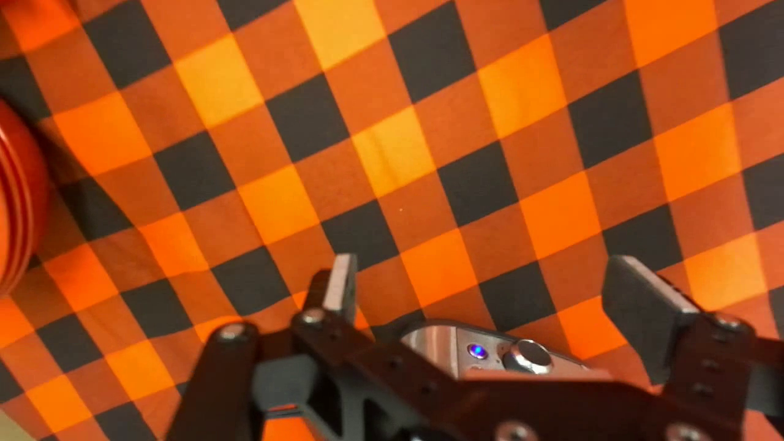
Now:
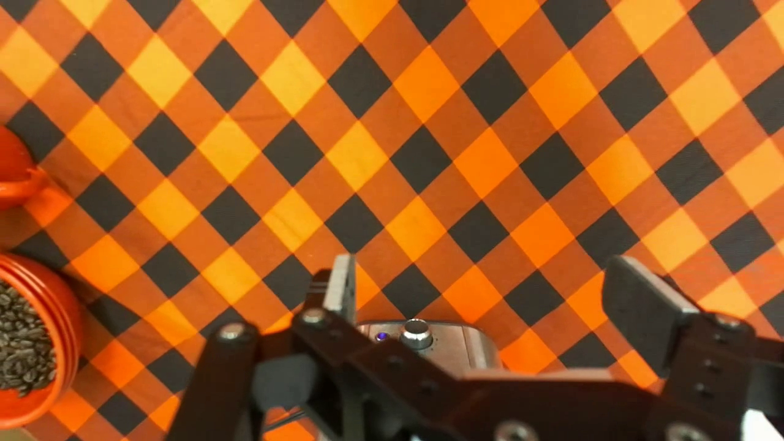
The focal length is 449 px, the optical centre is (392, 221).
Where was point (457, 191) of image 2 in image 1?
[641, 180]
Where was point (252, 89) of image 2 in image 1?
out of view
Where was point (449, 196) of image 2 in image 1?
[627, 184]
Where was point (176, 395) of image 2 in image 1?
[150, 342]
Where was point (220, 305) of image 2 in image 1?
[250, 241]
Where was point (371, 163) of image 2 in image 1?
[537, 104]
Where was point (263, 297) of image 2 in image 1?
[313, 247]
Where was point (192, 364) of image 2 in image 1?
[185, 307]
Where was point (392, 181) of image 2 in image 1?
[556, 139]
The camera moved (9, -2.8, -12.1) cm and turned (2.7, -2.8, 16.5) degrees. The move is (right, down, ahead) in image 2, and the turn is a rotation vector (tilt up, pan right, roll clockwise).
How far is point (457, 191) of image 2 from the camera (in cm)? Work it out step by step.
In image 1: (641, 180)
Lens distortion: small
With the camera's turn undone = (641, 180) rotated by (-2.7, 2.8, -16.5) degrees = (649, 127)
Shift in x = 649 − 457 = 192 px
Pixels from centre = 649 − 392 = 257 px
Depth = (focal length × move right − pixels from centre × move ahead) / shift = (449 × 9 − 257 × (-12.1)) / 192 = (4041 − (-3109.7)) / 192 = 7150.7 / 192 = 37.2 cm
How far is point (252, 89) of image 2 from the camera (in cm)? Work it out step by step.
In image 1: out of view, so can't triangulate
Depth ≈ 36.1 cm
